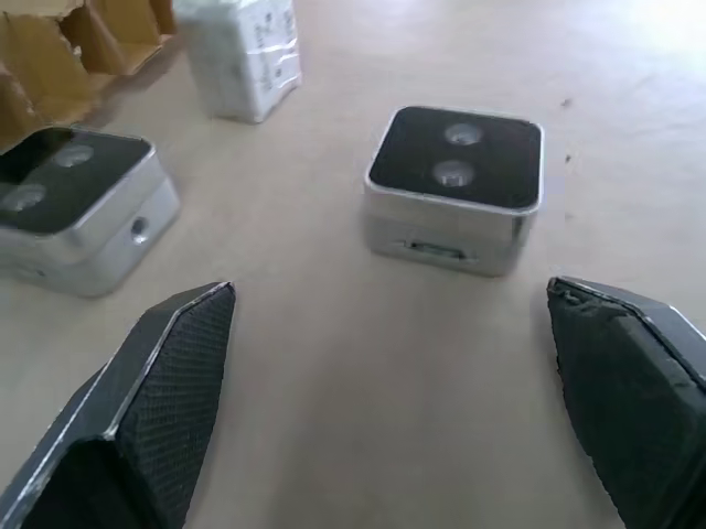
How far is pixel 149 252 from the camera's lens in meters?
0.118

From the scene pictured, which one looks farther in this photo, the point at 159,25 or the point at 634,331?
the point at 159,25

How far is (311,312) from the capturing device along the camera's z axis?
4.04 inches

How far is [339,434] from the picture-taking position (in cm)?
8.3

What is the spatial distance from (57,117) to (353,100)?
10.4 cm

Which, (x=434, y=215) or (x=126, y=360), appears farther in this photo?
(x=434, y=215)

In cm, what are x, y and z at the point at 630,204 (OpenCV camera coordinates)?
(8.0, -1.6, 12.1)

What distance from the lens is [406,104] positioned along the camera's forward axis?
164mm

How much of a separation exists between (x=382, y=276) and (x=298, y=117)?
0.082 metres

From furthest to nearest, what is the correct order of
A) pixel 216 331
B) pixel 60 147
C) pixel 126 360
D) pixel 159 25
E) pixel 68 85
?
1. pixel 159 25
2. pixel 68 85
3. pixel 60 147
4. pixel 216 331
5. pixel 126 360

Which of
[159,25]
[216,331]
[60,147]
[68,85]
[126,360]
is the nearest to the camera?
[126,360]

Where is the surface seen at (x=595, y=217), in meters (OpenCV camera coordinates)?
(0.068, -0.012, 0.119)

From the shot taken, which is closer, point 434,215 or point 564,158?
point 434,215

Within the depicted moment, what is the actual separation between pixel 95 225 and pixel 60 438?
6.0cm

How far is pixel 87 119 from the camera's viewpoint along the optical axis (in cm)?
16.6

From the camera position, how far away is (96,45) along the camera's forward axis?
0.529 feet

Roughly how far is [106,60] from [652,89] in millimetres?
205

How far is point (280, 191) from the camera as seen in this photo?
0.439 ft

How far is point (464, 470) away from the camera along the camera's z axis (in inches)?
3.09

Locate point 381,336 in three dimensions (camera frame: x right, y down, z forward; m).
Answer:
(0.008, 0.017, 0.098)

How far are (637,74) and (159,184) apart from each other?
0.586ft

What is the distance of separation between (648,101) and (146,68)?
0.202 meters

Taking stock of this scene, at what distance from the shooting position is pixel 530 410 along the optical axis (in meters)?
0.086
